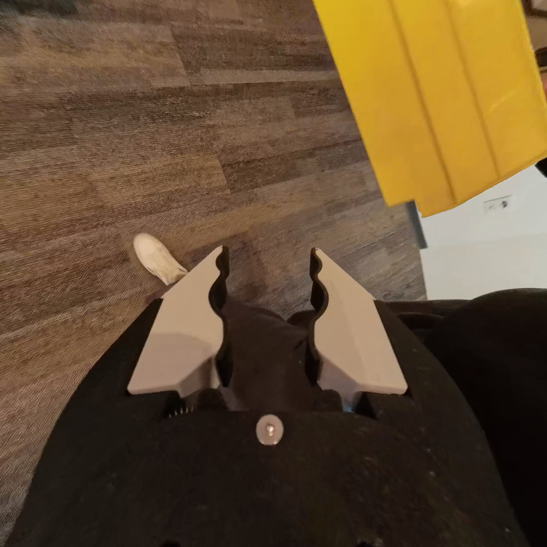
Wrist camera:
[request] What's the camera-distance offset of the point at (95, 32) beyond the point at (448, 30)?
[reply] 75.5 centimetres
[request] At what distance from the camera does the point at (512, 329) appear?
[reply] 17.6 centimetres
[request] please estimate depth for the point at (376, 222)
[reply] 149.5 centimetres
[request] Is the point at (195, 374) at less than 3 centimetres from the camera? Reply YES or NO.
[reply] NO
